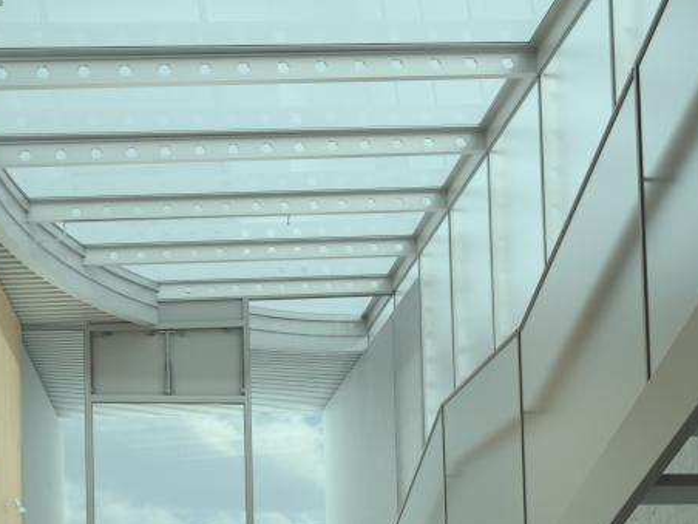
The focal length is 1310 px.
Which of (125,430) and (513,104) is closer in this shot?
(513,104)

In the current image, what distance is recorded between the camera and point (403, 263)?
16908 mm

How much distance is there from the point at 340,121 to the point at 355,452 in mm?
5807

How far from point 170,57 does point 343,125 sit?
2.21 metres

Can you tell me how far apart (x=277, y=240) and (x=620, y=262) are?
11.6 metres

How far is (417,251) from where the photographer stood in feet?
52.5

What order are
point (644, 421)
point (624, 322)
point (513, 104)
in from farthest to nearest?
point (513, 104)
point (624, 322)
point (644, 421)

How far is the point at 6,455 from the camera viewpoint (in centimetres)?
1466

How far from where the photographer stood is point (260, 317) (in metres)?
17.3

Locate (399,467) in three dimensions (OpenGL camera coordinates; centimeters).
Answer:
(64, -259, -1679)

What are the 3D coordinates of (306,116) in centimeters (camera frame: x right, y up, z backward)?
(-36, 121, -1226)

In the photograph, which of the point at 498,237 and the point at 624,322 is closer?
the point at 624,322

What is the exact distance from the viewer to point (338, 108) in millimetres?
12145

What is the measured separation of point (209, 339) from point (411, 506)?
9.80 m

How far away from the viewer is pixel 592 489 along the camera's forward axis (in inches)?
171

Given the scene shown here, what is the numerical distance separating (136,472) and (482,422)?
1119 cm

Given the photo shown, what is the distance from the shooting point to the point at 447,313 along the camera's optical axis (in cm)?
1437

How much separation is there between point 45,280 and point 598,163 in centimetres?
1116

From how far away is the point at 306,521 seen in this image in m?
16.6

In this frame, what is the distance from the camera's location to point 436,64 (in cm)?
1140

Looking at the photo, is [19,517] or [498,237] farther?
[19,517]

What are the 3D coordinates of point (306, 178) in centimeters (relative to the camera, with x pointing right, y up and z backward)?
(-42, 78, -1382)

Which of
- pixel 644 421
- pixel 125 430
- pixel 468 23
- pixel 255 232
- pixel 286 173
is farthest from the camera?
pixel 125 430
